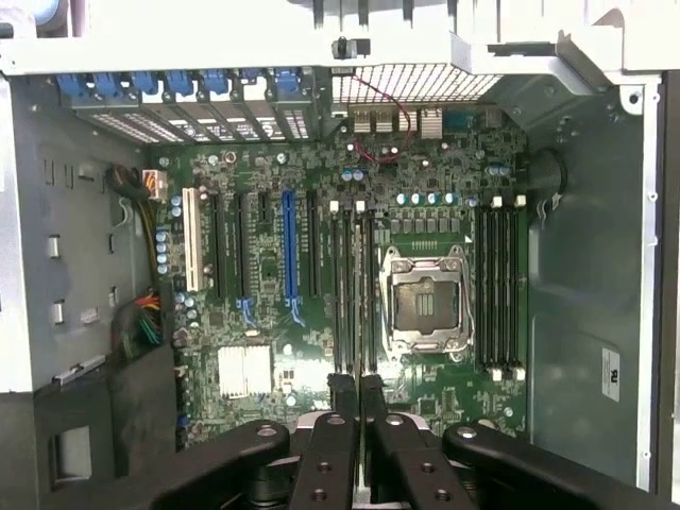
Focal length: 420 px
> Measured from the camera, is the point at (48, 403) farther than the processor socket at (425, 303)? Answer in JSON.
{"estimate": false}
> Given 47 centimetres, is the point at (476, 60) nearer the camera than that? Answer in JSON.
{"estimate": true}
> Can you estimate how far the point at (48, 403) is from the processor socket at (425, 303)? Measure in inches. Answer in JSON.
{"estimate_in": 10.9}
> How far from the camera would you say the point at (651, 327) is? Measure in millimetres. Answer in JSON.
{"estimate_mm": 221}
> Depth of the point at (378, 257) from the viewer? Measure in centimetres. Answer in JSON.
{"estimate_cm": 36.2}
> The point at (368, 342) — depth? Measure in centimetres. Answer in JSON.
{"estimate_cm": 37.2}
